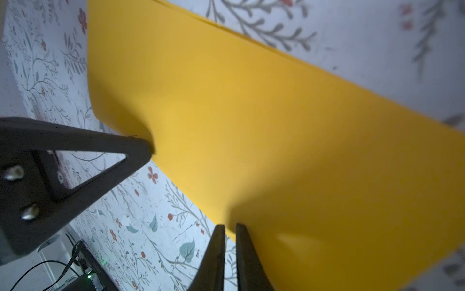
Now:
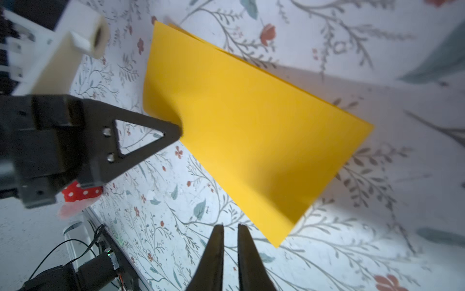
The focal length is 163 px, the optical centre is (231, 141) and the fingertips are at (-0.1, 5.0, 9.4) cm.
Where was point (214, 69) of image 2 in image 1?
[192, 55]
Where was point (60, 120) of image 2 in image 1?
out of view
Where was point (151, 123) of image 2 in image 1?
[101, 146]
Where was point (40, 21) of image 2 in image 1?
out of view
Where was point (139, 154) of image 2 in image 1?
[87, 193]
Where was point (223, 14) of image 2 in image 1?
out of view
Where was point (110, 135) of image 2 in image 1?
[20, 178]
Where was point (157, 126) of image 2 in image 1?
[111, 148]
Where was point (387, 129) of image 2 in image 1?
out of view
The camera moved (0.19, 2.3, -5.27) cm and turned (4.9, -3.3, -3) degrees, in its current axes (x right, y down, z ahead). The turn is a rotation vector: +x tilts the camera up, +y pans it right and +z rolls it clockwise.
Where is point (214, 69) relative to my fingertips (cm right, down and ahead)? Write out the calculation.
In image 1: (192, 55)
Lens distortion: small
Corrected for the turn = (192, 55) rotated by (-4.9, 3.3, 3) degrees = (207, 71)
Parallax in x = 207 - 214 = -7 px, too small to triangulate
Depth by eye ≈ 13.8 cm
Right of the camera ≈ -1.5 cm
Down from the camera ≈ -5.7 cm
Offset = (right, down, depth) - fingertips = (-1.5, -5.7, 13.8) - (-0.1, 5.0, 9.4) = (-1.4, -10.7, 4.4) cm
Between the fingers? no
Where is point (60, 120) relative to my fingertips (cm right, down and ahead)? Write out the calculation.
In image 1: out of view, so can't triangulate
Depth by eye ≈ 10.3 cm
Right of the camera ≈ -10.9 cm
Down from the camera ≈ -1.2 cm
Offset = (right, down, depth) - fingertips = (-10.9, -1.2, 10.3) - (-0.1, 5.0, 9.4) = (-10.8, -6.2, 0.9) cm
Between the fingers? no
